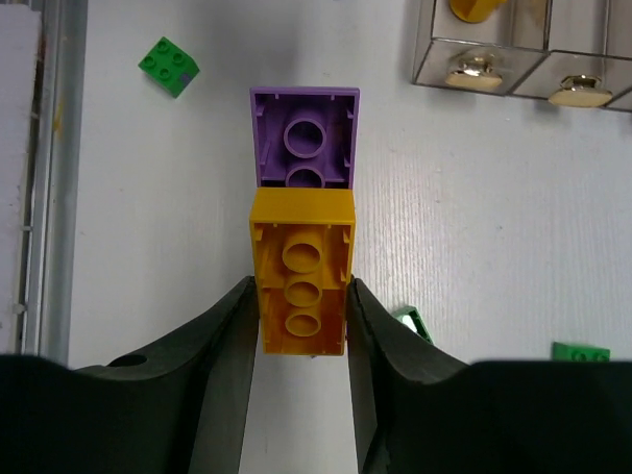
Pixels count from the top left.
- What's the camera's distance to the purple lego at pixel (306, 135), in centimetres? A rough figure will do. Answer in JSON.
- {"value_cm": 13}
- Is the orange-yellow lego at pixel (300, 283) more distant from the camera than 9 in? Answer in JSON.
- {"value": false}
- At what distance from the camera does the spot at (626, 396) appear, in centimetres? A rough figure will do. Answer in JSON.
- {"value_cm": 3}
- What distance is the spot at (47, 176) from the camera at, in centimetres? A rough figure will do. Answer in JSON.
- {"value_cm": 34}
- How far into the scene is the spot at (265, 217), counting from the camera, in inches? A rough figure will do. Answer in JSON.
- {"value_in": 5}
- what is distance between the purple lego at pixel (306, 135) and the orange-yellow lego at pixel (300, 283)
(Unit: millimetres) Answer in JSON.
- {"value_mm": 48}
